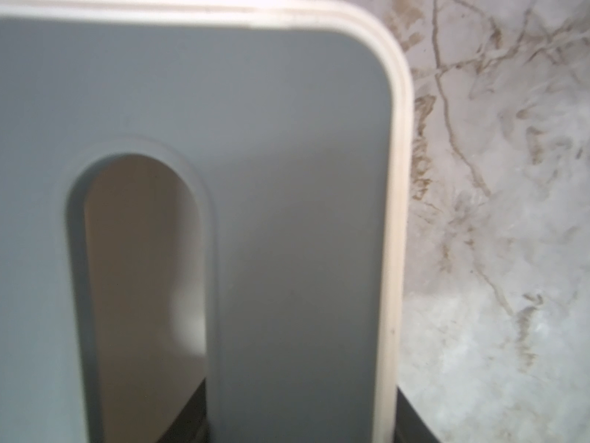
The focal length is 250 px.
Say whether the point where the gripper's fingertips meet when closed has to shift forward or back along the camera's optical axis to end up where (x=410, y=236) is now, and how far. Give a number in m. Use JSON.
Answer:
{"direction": "forward", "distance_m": 0.022}

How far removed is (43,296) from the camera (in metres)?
0.06

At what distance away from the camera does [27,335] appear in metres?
0.07

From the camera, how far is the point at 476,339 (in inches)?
4.73

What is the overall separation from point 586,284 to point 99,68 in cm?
20.1

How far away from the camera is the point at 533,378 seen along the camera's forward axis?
0.396 feet

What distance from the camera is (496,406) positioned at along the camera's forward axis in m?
0.12

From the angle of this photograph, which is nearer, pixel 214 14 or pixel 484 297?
pixel 214 14

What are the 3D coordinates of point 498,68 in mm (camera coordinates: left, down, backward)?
(-91, -64, -109)

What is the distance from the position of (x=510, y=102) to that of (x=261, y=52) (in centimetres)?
11.9

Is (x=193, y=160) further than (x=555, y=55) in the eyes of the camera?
No

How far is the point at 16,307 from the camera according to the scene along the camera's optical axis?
0.212 ft

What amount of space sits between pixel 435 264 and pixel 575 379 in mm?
88

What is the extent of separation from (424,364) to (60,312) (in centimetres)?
14.5

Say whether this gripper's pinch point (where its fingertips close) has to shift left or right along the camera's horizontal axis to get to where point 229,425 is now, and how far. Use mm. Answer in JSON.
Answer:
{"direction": "left", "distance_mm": 17}

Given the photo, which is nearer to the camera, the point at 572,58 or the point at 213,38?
the point at 213,38

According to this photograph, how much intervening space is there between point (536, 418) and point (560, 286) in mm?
63

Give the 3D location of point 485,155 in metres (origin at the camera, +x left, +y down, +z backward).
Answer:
(-0.088, -0.028, -0.113)

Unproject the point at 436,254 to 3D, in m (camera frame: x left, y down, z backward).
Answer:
(-0.068, 0.015, -0.118)

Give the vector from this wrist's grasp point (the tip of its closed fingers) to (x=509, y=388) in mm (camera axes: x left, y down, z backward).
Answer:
(-104, 27, -26)

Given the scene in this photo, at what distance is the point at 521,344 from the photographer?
11.9 cm

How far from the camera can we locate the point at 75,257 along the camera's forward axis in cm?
6.5

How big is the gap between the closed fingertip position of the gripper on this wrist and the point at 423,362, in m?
0.07

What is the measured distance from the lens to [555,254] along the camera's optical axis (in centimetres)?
11.5
